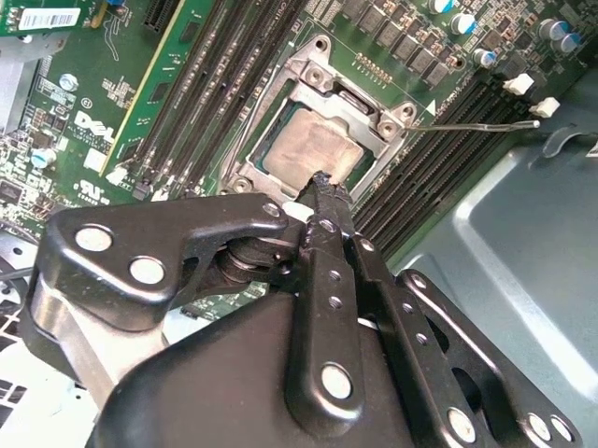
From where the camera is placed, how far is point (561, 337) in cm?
14.1

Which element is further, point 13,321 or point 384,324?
point 13,321

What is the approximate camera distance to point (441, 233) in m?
0.223

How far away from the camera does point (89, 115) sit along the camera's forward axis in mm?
188

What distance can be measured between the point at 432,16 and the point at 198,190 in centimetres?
14.8

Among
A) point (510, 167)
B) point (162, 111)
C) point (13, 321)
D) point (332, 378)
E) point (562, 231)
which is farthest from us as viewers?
point (13, 321)

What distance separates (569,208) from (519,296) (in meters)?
0.046

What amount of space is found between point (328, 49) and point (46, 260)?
15.3cm

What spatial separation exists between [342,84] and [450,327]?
0.126m

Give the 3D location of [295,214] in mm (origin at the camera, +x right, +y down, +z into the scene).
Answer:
(-1, -3, 129)

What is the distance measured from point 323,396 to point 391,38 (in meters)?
0.161

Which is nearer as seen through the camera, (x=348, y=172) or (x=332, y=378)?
(x=332, y=378)

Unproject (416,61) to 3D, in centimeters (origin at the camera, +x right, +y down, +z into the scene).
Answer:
(5.6, -7.6, 17.4)

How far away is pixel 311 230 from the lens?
115 mm

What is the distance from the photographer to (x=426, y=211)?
22.1 centimetres

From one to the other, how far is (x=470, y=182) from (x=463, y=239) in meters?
0.034

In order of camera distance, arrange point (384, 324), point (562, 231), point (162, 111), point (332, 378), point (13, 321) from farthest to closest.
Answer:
point (13, 321)
point (162, 111)
point (562, 231)
point (384, 324)
point (332, 378)

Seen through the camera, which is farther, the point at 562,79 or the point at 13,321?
the point at 13,321

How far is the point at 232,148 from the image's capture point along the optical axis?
0.648ft

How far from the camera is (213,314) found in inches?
10.28

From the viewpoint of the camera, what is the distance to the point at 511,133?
20.0 cm

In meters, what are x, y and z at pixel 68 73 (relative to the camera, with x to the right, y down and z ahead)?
(-0.111, -0.072, 0.177)

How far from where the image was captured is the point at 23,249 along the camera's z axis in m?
0.243
